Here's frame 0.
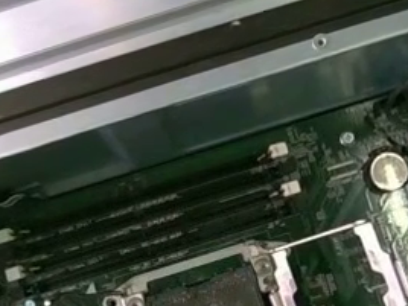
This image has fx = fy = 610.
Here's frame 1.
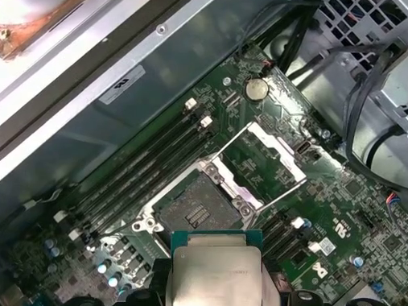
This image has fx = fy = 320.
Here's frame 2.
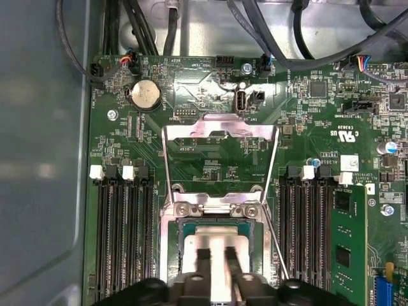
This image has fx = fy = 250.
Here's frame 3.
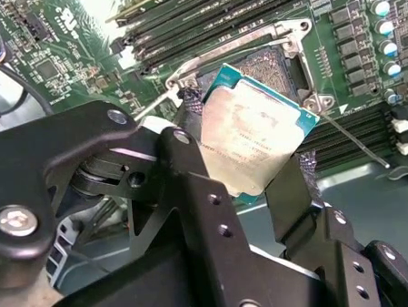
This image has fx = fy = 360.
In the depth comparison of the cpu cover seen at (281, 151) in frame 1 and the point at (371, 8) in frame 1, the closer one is the point at (371, 8) in frame 1.
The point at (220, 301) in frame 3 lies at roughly 2.4 inches from the camera.
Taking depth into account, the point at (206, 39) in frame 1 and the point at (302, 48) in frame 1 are 5.7 inches apart.
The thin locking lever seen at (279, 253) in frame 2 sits 6.2 inches from the camera.
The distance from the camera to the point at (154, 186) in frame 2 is 6.9 inches.
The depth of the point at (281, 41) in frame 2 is 7.8 inches.
